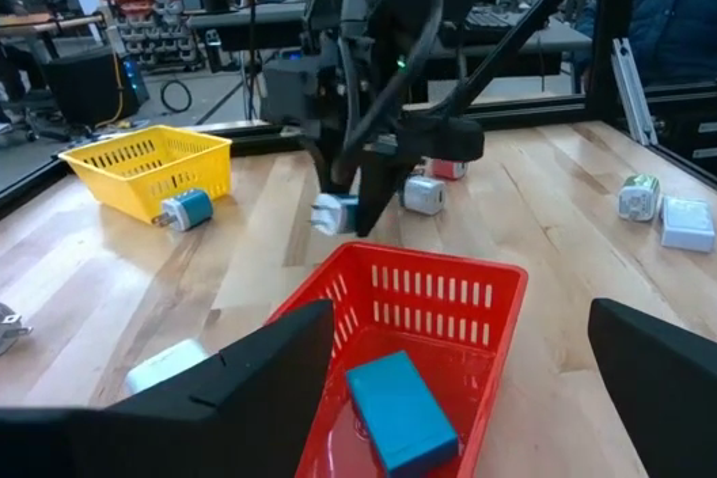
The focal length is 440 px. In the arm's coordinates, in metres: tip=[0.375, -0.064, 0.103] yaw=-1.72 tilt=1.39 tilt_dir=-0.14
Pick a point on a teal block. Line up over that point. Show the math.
Teal block: pixel (398, 410)
Spot straight below the gripper: (465, 466)
Gap right in the picture ≈ -0.028 m
Gap up in the picture ≈ 0.053 m
Picture right, in the arm's axes = (cos(yaw), sin(yaw)) = (cos(-1.72), sin(-1.72)) = (-0.149, -0.989)
Picture up, in the arm's axes = (-sin(yaw), cos(yaw)) = (0.989, -0.149)
Move = gap right * picture right + gap up * picture up = -0.028 * (-0.149, -0.989) + 0.053 * (0.989, -0.149) = (0.057, 0.020) m
New position = tip + move = (0.375, -0.064) + (0.057, 0.020) = (0.432, -0.044) m
Distance to move = sqrt(0.057^2 + 0.020^2) = 0.060 m
Already lined up (within 0.02 m)? 0.060 >= 0.02, so no
